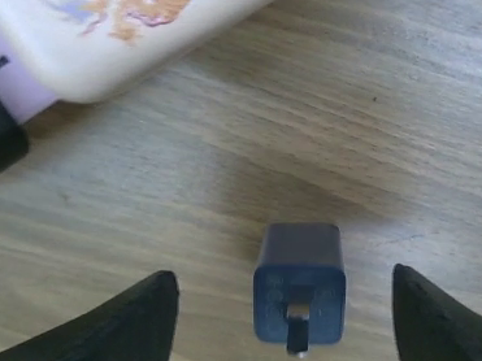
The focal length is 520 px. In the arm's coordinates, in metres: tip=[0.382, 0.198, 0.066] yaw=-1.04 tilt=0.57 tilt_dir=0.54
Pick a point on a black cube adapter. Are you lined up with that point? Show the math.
Black cube adapter: pixel (300, 274)
Going straight down, the gripper lands at: (283, 277)
Gap right in the picture ≈ 0.005 m
Gap up in the picture ≈ 0.001 m
Picture right, in the arm's axes = (cos(yaw), sin(yaw)) = (cos(-1.04), sin(-1.04)) = (0.506, -0.862)
Picture up, in the arm's axes = (-sin(yaw), cos(yaw)) = (0.862, 0.506)
Move = gap right · picture right + gap up · picture up = 0.005 · (0.506, -0.862) + 0.001 · (0.862, 0.506) = (0.003, -0.004) m
New position = tip + move = (0.382, 0.198) + (0.003, -0.004) = (0.385, 0.194) m
Length of the move = √(0.003² + (-0.004)²) = 0.005 m
Lined up (within 0.02 m)? 0.005 < 0.02, so yes
